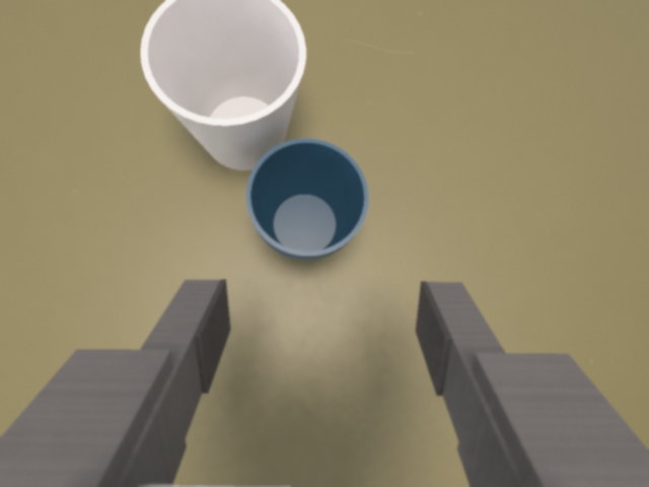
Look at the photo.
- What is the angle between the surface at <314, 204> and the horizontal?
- 0°
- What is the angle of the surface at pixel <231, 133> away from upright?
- 8°
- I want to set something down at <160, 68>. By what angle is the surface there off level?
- 82°
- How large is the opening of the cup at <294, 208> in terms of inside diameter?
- 58 millimetres
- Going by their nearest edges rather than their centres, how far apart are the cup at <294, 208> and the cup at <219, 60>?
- 9 millimetres
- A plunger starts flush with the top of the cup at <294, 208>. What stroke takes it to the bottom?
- 58 millimetres
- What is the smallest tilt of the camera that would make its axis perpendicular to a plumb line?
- 78°
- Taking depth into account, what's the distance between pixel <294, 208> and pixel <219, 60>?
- 99 millimetres
